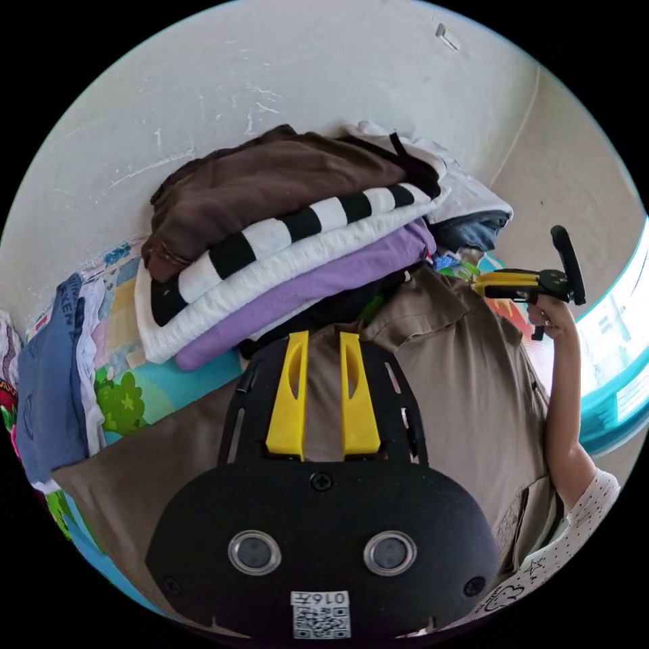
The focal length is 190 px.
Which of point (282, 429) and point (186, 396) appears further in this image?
point (186, 396)

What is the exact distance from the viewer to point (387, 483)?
4.4 cm

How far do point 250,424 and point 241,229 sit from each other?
6.54 inches

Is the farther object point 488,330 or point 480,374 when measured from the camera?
point 488,330

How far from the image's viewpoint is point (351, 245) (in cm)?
21.1

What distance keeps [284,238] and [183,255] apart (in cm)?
9.8

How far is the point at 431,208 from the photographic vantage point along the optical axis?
0.791 feet

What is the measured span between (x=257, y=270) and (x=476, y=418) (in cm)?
34.6

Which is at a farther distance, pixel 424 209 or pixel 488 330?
pixel 488 330

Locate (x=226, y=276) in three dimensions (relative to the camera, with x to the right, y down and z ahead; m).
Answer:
(-0.088, -0.048, 0.150)

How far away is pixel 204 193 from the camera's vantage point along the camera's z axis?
0.162 metres

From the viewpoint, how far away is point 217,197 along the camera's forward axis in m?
0.146

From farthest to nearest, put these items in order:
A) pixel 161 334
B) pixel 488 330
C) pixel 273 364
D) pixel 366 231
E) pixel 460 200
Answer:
1. pixel 488 330
2. pixel 460 200
3. pixel 366 231
4. pixel 161 334
5. pixel 273 364

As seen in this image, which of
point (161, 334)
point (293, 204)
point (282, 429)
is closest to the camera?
point (282, 429)

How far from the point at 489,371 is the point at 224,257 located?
0.418m

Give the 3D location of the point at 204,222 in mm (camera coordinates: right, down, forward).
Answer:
(-112, -100, 137)

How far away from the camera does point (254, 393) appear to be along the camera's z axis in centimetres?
7.9

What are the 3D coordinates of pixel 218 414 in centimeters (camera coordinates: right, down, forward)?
(-11.7, 9.1, 17.4)

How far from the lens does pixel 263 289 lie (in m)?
0.177

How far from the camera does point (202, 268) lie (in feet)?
0.456

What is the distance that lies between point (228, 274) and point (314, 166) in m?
0.187

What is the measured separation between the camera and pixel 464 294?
0.334 metres

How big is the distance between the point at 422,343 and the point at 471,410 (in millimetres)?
129
